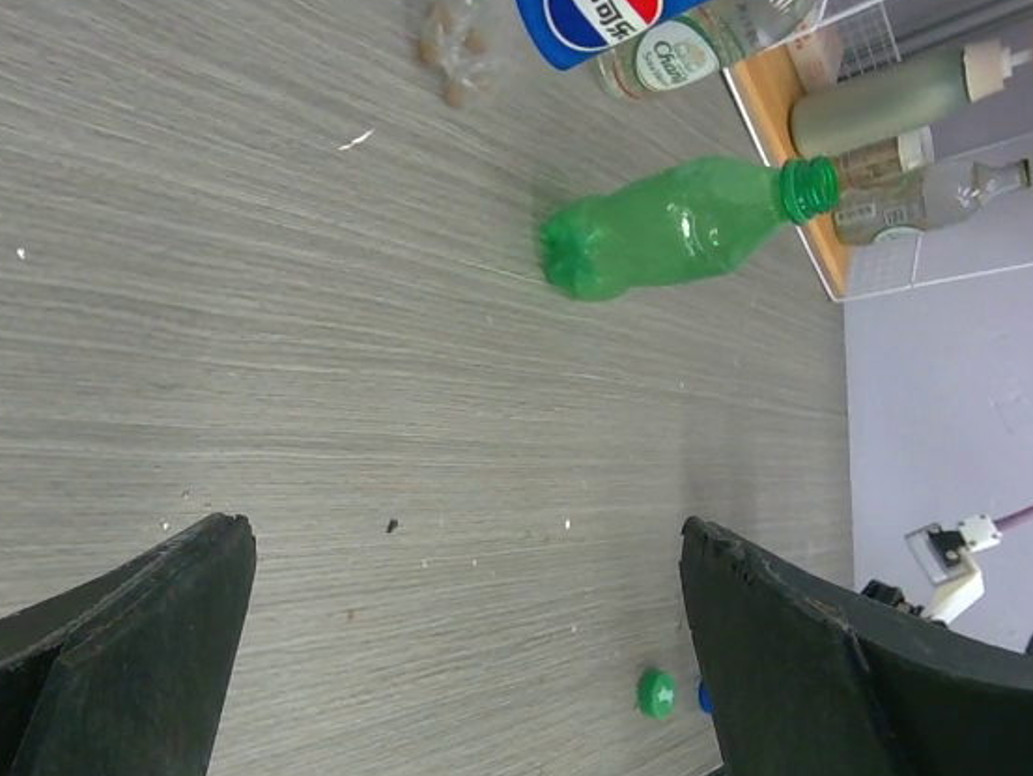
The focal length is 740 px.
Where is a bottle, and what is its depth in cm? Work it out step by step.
Location: (690, 221)
Edges: (545, 254), (838, 186)
Apparent size = sqrt((838 - 545)^2 + (254 - 186)^2) = 301 px
Actual size ≈ 15.6 cm
Distance = focal length * actual size / apparent size = 740 * 15.6 / 301 = 38.4 cm
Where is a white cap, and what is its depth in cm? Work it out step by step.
Location: (992, 62)
Edges: (994, 39), (1004, 87)
Apparent size = sqrt((1004 - 994)^2 + (87 - 39)^2) = 49 px
Actual size ≈ 3.9 cm
Distance = focal length * actual size / apparent size = 740 * 3.9 / 49 = 58.9 cm
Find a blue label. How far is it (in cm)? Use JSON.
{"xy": [574, 23], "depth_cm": 32.1}
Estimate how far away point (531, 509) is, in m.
0.415
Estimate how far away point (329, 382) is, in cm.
32.3
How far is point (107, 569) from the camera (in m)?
0.252
